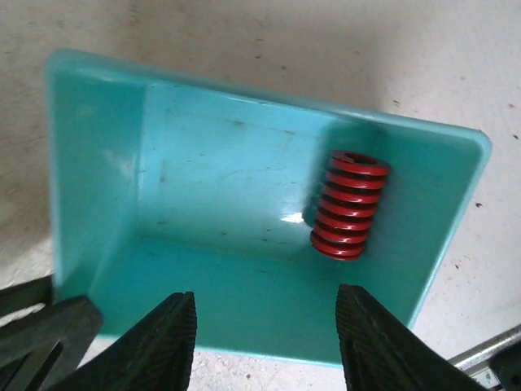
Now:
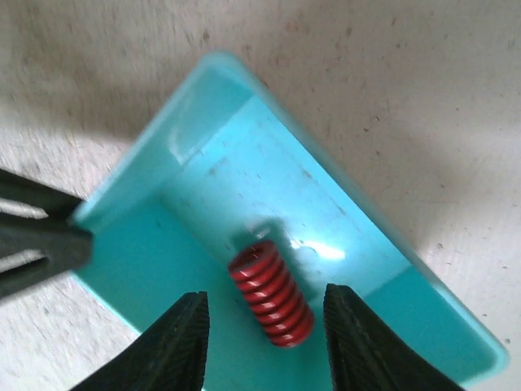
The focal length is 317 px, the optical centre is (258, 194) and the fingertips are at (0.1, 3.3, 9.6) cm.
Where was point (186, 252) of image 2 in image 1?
[192, 260]
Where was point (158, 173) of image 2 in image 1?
[114, 210]
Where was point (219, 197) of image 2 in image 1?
[185, 197]
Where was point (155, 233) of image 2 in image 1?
[155, 262]
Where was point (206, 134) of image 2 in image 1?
[134, 151]
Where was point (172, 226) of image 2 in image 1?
[167, 248]
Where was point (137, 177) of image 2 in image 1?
[90, 224]
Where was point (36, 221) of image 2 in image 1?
[34, 316]
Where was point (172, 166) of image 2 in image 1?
[125, 198]
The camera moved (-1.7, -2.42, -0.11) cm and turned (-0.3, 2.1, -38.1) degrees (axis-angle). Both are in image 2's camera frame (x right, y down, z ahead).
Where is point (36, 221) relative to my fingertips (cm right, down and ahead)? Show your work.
In image 1: (34, 316)
Lens distortion: small
Without the rotation = (34, 316) rotated by (0.3, -2.1, 38.1) degrees = (-11, 145)
Disparity in y = 145 - 221 = -76 px
Pixels from centre = 145 - 194 = -49 px
Depth = (focal length * move down - pixels from centre * move ahead) / disparity = (317 * (-2.42) - (-49) * (-0.11)) / (-76) = (-767.14 - 5.39) / (-76) = -772.53 / (-76) = 10.2 cm
Right of the camera = (x - centre x) * depth / focal length = (36 - 258) * 10.2 / 317 = -7.1 cm
Down from the camera = (y - centre y) * depth / focal length = (221 - 194) * 10.2 / 317 = 0.9 cm
From the fingertips = (right, down, depth) - fingertips = (-7.1, 0.9, 10.2) - (0.1, 3.3, 9.6) = (-7.2, -2.4, 0.6) cm
Between the fingers? no
